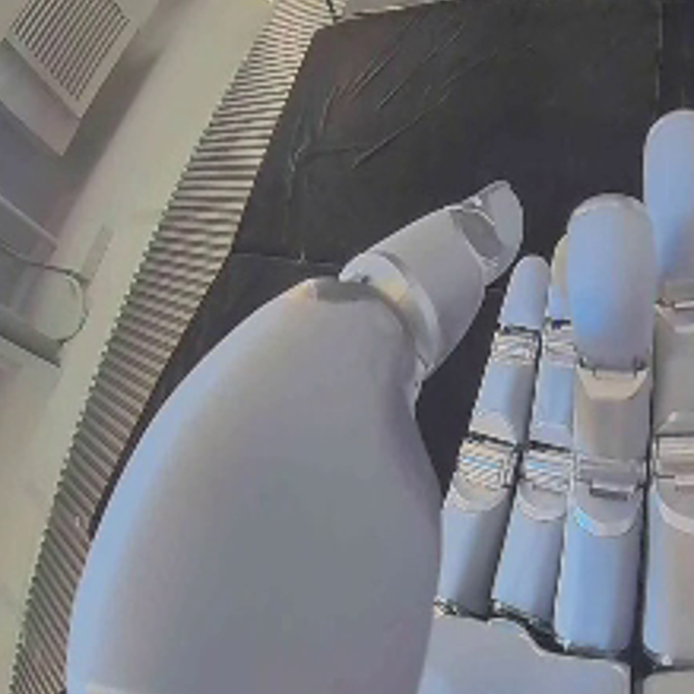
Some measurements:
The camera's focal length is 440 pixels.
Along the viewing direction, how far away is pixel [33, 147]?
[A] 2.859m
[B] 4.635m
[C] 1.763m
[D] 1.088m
C
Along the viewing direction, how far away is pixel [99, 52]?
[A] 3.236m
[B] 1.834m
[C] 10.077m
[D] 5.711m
B
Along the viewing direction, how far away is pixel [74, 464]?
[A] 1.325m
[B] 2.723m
A
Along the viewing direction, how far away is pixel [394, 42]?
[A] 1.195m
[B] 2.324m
A
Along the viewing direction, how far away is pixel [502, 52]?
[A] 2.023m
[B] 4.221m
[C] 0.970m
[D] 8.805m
C
